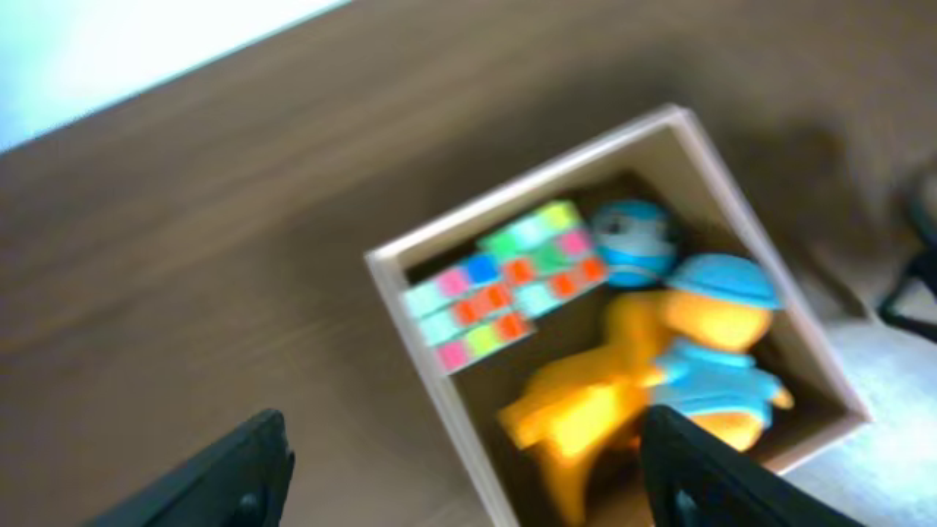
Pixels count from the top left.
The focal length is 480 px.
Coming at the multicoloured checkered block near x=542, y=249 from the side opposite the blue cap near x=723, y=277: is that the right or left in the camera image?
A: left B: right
A: left

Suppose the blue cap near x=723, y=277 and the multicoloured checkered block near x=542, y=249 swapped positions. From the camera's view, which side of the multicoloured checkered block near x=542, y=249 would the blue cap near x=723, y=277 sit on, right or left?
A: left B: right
A: left

